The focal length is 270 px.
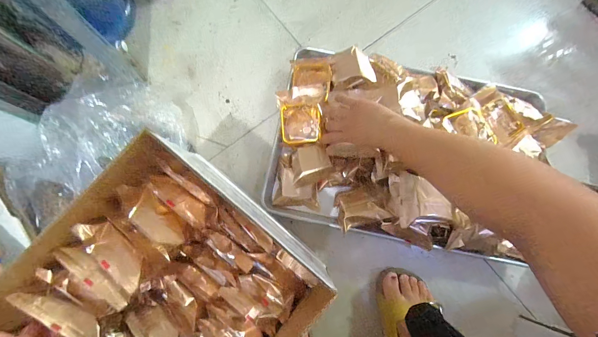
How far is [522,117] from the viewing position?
57.0cm

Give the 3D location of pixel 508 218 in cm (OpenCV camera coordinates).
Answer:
(19.0, 4.5, 24.5)

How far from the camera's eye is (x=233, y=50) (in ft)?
2.323

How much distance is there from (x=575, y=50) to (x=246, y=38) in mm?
847

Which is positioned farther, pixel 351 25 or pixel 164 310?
pixel 351 25

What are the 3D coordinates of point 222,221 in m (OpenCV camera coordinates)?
(-0.120, 0.083, 0.421)

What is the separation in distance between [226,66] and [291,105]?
23.7cm

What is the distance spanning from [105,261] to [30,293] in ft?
0.296

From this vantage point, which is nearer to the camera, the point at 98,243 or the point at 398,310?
the point at 98,243

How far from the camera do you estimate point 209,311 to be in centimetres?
40.2

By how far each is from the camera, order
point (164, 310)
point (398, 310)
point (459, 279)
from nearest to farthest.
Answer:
point (164, 310), point (398, 310), point (459, 279)

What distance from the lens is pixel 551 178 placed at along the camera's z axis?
0.232 meters

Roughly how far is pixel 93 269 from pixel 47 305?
0.068 m

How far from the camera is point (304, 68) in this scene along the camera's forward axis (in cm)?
61.7

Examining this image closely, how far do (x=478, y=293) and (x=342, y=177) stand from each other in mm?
380

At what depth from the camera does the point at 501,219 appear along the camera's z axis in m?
0.252

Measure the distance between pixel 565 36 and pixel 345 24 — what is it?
1.952ft

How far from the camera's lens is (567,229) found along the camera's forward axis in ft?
0.676

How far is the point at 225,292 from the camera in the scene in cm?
40.7

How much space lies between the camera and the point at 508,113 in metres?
0.562

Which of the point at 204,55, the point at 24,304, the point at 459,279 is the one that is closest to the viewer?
the point at 24,304

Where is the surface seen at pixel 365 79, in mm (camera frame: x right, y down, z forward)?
(148, -200, 606)

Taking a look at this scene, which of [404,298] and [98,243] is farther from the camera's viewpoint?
[404,298]
